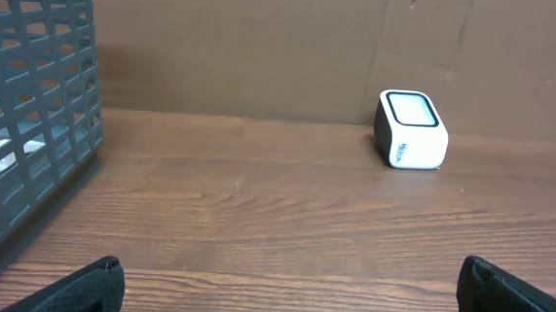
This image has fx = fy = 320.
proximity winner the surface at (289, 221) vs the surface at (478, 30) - The surface at (289, 221).
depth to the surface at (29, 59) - 10.4 in.
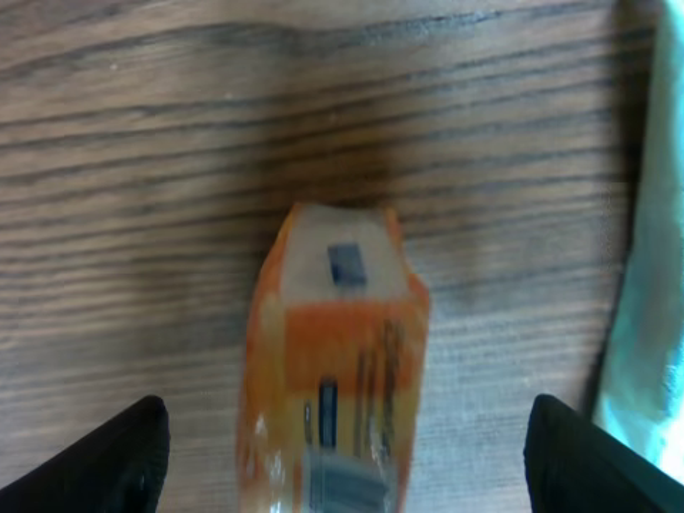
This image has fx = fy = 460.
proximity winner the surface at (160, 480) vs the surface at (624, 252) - The surface at (160, 480).
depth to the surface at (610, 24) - 3.7 in.
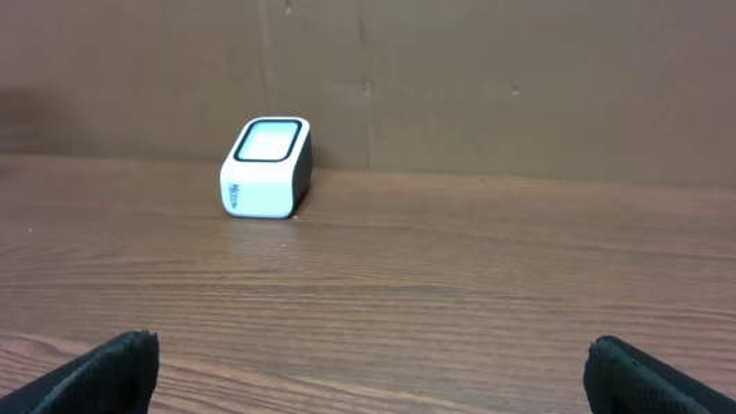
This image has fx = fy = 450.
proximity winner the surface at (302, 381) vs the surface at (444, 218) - The surface at (302, 381).
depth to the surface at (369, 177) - 24.5 in.
